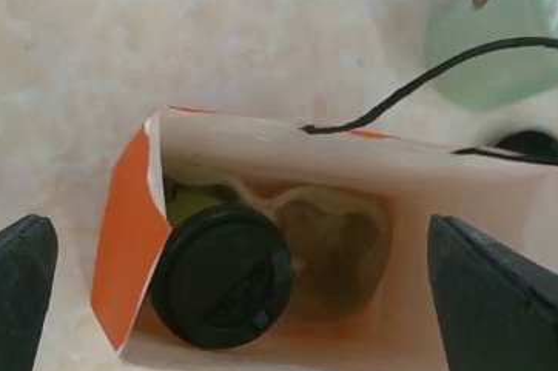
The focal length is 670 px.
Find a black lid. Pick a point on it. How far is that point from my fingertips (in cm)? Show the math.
Where the fingertips would meet: pixel (239, 228), depth ≈ 14.9 cm
Black lid: pixel (221, 284), depth ≈ 39.6 cm
Ahead = object depth - fingertip depth = 39.6 - 14.9 = 24.7 cm
Right of the fingertips ≈ -1.1 cm
Down from the fingertips ≈ 6.5 cm
Total distance = sqrt(ahead^2 + right^2 + down^2) = sqrt(24.7^2 + (-1.1)^2 + 6.5^2) = 25.6 cm
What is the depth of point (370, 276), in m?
0.524
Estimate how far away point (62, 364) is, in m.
0.499
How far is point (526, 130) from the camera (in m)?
0.607
